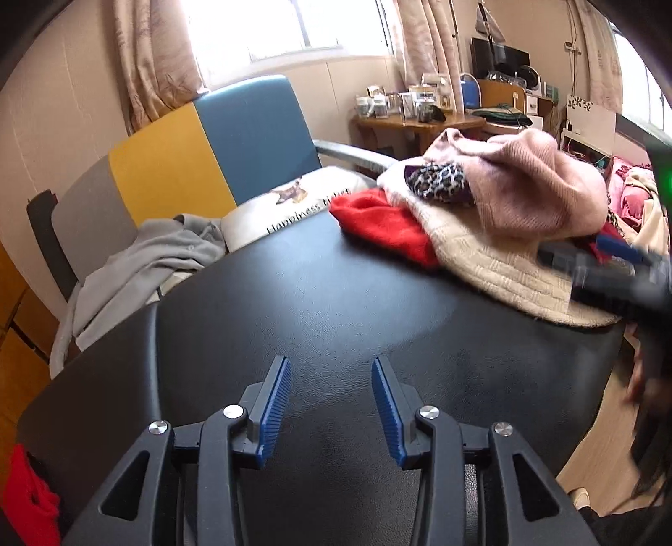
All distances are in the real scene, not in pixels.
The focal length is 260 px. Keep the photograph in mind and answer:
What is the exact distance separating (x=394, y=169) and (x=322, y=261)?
0.252 meters

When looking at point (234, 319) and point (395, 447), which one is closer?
point (395, 447)

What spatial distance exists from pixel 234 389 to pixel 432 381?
0.212m

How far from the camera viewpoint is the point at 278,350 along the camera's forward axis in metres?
0.290

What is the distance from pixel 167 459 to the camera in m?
0.053

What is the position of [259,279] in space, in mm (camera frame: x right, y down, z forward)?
(-109, -19, 387)

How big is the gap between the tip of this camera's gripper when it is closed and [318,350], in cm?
15.3

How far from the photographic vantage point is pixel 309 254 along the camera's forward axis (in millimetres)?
403

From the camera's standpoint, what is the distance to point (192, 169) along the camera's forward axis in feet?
2.416

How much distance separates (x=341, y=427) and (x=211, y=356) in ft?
0.628

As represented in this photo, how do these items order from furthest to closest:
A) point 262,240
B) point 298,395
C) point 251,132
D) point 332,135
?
1. point 332,135
2. point 251,132
3. point 262,240
4. point 298,395

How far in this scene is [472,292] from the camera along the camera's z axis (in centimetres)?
28.4

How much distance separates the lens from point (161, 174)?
691 millimetres

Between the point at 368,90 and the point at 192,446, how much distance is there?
4.978ft

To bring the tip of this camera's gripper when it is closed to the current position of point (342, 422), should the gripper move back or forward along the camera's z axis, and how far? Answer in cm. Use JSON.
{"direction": "forward", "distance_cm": 8.8}

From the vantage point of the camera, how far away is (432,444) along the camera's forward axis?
2.46 inches

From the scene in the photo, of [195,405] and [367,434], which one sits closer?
[367,434]

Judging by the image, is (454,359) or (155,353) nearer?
(454,359)

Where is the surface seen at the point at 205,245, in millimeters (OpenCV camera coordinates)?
(-389, -146, 729)

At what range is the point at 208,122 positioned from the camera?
0.696 meters

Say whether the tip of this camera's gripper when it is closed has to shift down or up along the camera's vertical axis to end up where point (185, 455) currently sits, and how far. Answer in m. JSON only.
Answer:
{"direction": "down", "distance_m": 0.018}

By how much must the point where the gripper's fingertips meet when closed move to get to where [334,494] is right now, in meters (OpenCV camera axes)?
(0.004, 0.137, 0.041)

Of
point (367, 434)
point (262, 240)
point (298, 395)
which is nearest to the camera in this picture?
point (367, 434)

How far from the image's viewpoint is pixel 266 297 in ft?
1.166

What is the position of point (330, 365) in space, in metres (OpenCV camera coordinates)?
(0.000, 0.077, 0.263)

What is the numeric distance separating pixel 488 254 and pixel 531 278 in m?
0.064

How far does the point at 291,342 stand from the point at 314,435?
0.376ft
